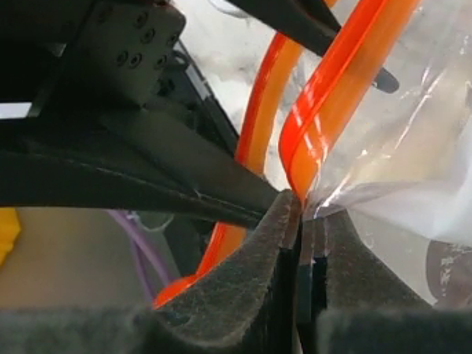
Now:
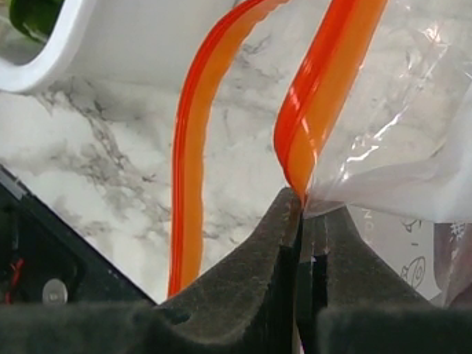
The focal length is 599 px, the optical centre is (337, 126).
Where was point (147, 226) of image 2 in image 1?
hidden
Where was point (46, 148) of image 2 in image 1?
[237, 58]
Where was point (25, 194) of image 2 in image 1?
[208, 96]
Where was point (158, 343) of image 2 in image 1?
on the gripper
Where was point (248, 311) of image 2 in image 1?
on the gripper
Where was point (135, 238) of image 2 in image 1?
hidden
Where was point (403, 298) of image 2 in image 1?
on the gripper
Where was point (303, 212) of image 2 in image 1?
on the gripper
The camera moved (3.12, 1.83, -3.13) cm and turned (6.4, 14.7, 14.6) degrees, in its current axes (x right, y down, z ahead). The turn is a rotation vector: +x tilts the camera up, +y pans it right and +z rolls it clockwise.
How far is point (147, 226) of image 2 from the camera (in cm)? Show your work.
Same point in image 1: hidden, so can't triangulate
Estimated depth ~ 46.2 cm
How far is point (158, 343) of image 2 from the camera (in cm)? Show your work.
Same point in image 1: it moves with the camera, so can't triangulate
Estimated depth ~ 3.3 cm
